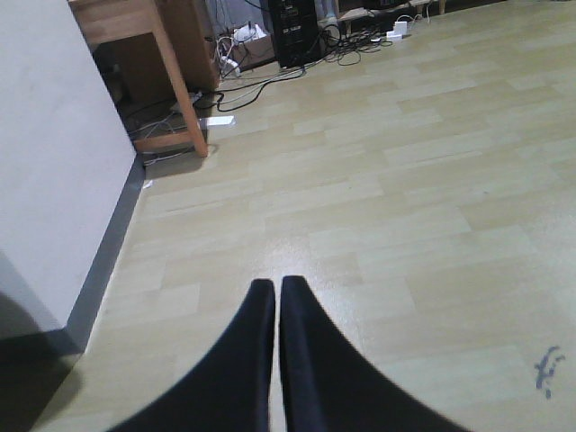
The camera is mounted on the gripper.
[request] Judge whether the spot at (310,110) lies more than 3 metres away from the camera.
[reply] No.
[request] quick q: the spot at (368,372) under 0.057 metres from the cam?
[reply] No.
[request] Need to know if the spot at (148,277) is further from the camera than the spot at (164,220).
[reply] No.
